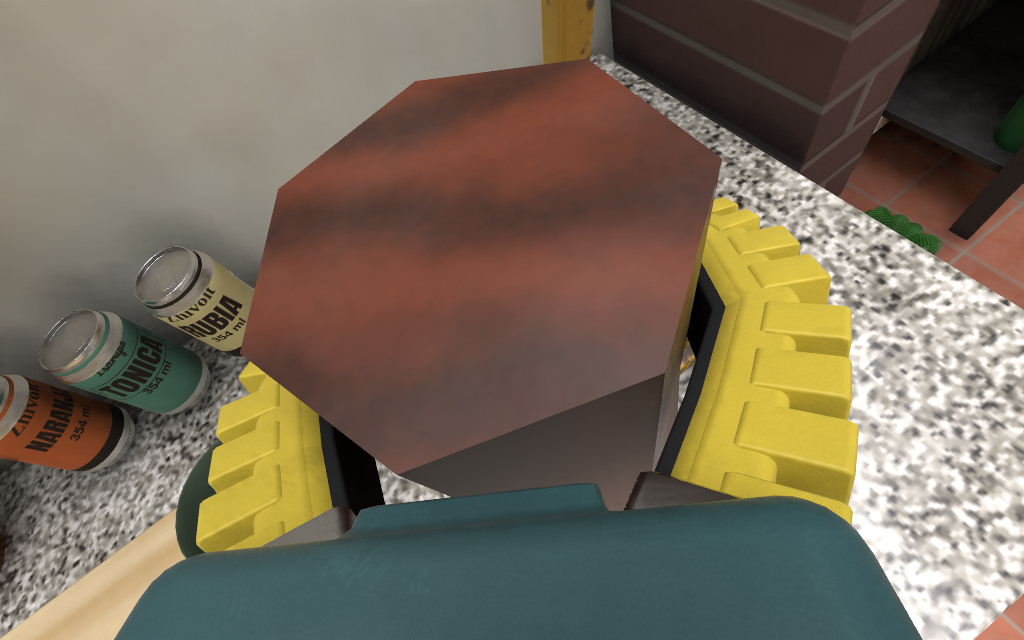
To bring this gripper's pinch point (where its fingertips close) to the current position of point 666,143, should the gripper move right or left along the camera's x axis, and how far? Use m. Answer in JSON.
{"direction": "right", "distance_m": 0.021}

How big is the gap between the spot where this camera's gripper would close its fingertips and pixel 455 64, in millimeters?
448

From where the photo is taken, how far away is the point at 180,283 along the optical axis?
0.397 m

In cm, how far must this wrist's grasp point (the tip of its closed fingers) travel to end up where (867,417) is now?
33.0

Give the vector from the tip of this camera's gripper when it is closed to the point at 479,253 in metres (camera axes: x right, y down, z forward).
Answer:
(-0.009, 0.001, -0.065)

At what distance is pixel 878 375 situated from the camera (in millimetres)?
355

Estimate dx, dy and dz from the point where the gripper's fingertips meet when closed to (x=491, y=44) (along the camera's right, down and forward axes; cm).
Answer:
(-2.5, -27.8, 37.3)

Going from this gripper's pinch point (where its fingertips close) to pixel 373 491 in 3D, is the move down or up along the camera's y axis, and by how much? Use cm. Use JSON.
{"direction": "down", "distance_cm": 4.6}

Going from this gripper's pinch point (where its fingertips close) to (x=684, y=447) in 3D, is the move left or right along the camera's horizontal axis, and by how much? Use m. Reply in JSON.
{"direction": "right", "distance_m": 0.020}

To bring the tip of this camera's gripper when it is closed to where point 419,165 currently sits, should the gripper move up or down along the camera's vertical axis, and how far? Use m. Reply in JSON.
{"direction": "up", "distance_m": 0.017}

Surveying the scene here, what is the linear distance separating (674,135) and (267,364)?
73mm

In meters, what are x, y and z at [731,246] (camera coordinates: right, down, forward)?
(0.045, -0.015, 0.101)

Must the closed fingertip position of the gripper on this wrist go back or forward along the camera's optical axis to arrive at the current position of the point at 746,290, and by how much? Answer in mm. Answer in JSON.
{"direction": "back", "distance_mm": 51}

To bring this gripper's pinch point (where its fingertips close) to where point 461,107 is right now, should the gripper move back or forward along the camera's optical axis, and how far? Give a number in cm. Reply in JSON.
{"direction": "back", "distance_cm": 4.6}

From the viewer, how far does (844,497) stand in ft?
0.195

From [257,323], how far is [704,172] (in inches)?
2.90

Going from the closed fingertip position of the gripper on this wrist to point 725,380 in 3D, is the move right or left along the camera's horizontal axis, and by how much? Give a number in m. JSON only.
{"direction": "right", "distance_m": 0.028}

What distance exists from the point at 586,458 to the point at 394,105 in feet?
0.256

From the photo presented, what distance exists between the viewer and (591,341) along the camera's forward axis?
6.4 cm

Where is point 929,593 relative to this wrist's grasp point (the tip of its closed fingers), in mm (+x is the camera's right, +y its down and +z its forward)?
(248, 176, 155)
